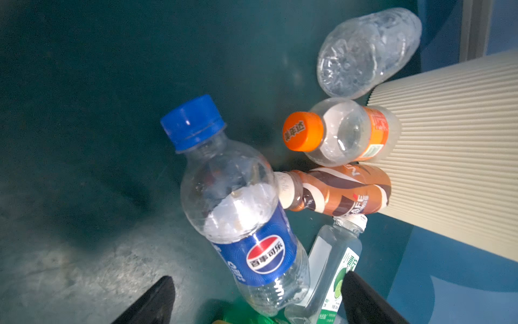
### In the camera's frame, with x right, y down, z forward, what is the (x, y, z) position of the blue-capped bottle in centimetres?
(-1.2, 1.7, 9.8)

